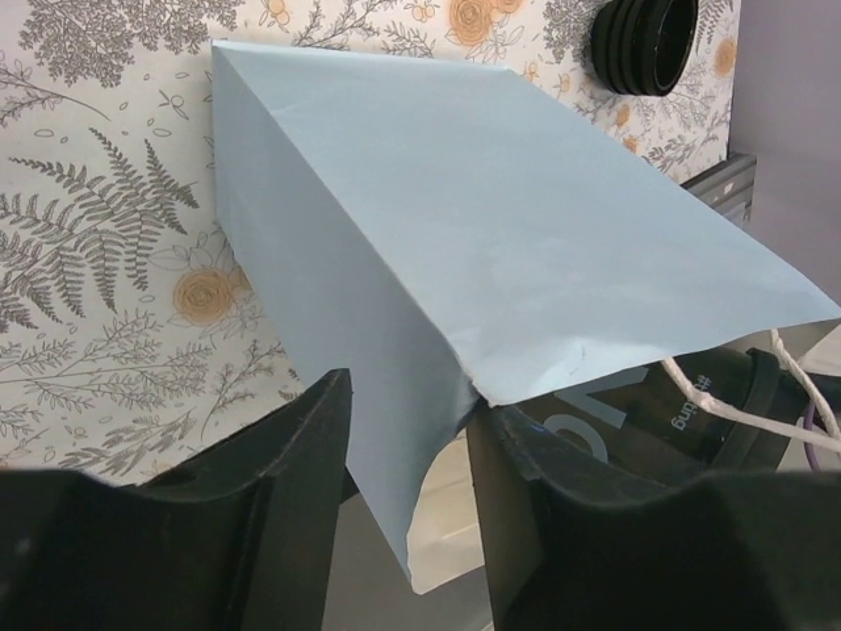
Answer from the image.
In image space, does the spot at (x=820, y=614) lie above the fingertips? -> No
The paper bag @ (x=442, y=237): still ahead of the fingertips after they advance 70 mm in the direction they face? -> No
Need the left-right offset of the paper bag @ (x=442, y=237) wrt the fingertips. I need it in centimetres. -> Right 1.2 cm
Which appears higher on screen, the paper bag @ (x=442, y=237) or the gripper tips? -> The paper bag @ (x=442, y=237)
